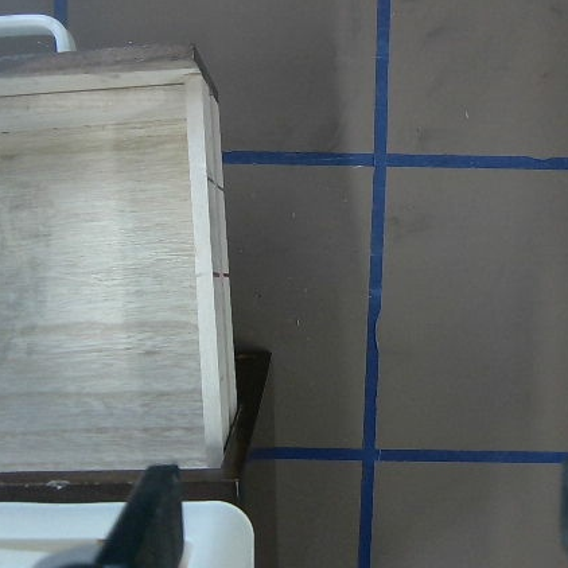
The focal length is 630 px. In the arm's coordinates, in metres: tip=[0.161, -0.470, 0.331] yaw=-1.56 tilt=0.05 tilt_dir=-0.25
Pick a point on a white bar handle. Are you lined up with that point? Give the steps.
White bar handle: pixel (19, 23)
Where the gripper would land: (334, 297)
Error right in the picture: about -0.174 m
Error up in the picture: about 0.177 m
Picture right, in the arm's axes = (cos(yaw), sin(yaw)) = (cos(-1.56), sin(-1.56)) = (0.011, -1.000)
Picture up, in the arm's axes = (-sin(yaw), cos(yaw)) = (1.000, 0.011)
Move = error right * picture right + error up * picture up = -0.174 * (0.011, -1.000) + 0.177 * (1.000, 0.011) = (0.175, 0.176) m
Goal = tip + move = (0.161, -0.470) + (0.175, 0.176) = (0.336, -0.294) m
Distance to move = sqrt(0.175^2 + 0.176^2) = 0.248 m
Lined up (within 0.02 m)? 0.248 >= 0.02, so no
